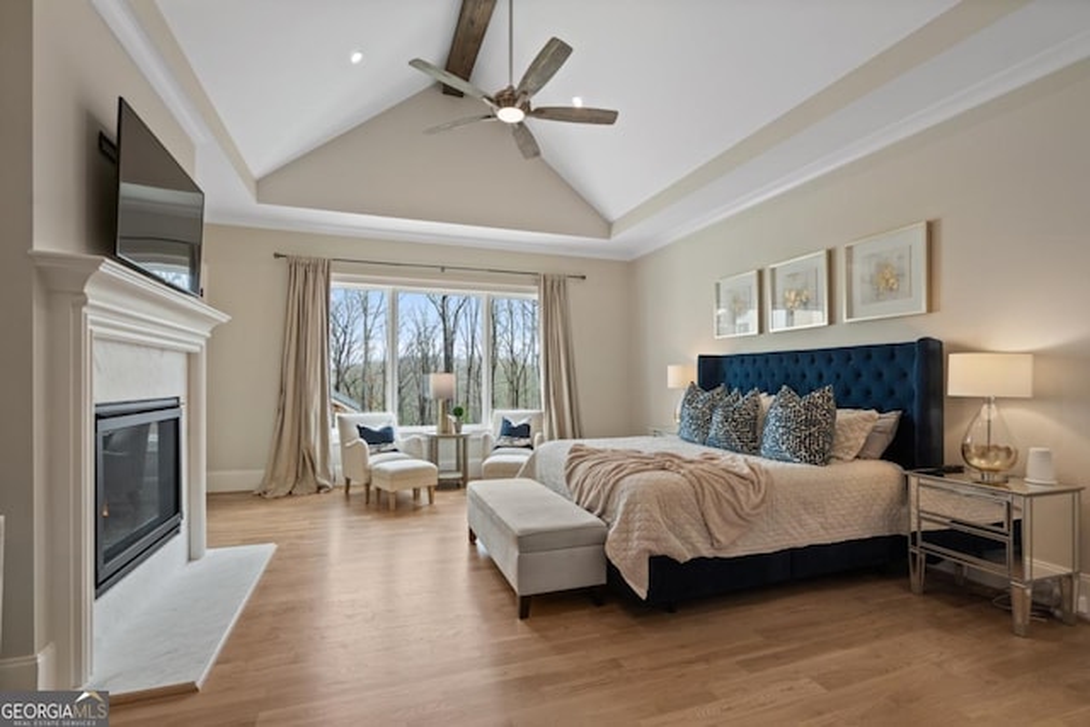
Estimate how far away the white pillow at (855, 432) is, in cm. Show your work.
Edge pixels: (849, 409), (849, 461)
Real span ≈ 33.5 cm
Span in pixels = 461 - 409 = 52 px
Focal length ≈ 540 px
Depth = focal length * real span / span in pixels = 540 * 33.5 / 52 = 347.9 cm
